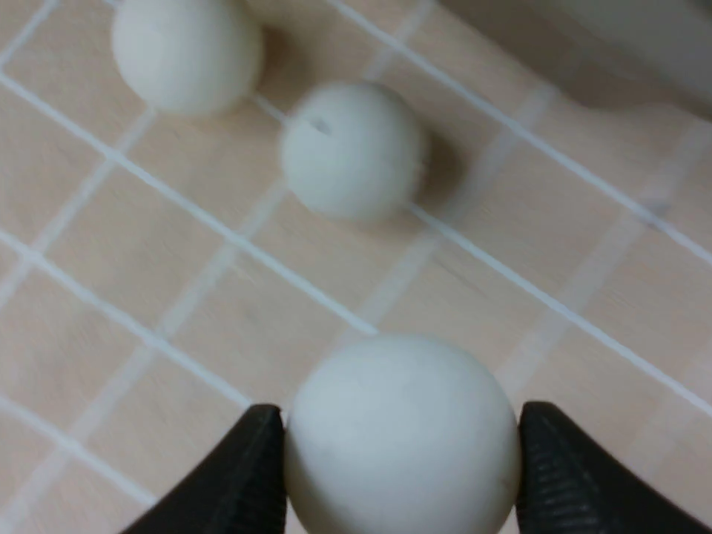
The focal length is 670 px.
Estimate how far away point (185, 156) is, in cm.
20.3
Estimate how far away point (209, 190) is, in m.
0.202
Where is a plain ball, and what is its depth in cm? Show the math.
Pixel: (403, 443)
Edge pixels: (285, 434), (518, 434)
Size in pixels = 518 − 285 = 233 px
Real size ≈ 3.7 cm
Depth = focal length × real size / size in pixels = 670 × 3.7 / 233 = 10.6 cm
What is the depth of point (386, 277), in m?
0.202
